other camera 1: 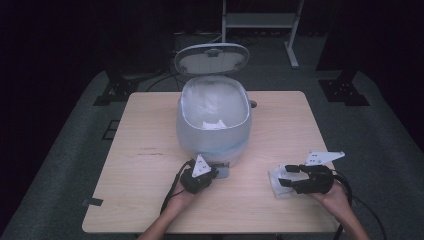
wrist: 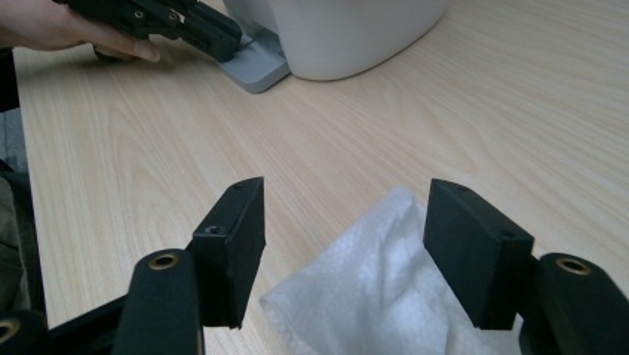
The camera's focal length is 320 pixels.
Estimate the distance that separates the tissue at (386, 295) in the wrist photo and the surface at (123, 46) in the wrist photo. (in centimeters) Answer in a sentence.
The distance separating the tissue at (386, 295) in the wrist photo and the surface at (123, 46) in the wrist photo is roughly 26.5 cm.
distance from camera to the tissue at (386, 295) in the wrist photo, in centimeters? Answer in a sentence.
In camera coordinates, the tissue at (386, 295) in the wrist photo has a depth of 15.0 cm.
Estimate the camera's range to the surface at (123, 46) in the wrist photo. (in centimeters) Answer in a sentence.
Looking through the camera, the surface at (123, 46) in the wrist photo is about 25.4 cm away.
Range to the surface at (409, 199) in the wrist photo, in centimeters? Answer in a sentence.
The range from the camera to the surface at (409, 199) in the wrist photo is 15.9 cm.
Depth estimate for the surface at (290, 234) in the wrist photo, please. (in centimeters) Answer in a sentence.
From where the picture was taken, the surface at (290, 234) in the wrist photo is about 17.9 cm away.
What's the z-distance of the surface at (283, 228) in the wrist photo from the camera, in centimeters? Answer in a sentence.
The distance between the lens and the surface at (283, 228) in the wrist photo is 18.2 cm.
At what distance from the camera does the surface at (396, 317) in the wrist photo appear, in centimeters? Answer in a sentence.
The surface at (396, 317) in the wrist photo sits 14.7 cm from the camera.
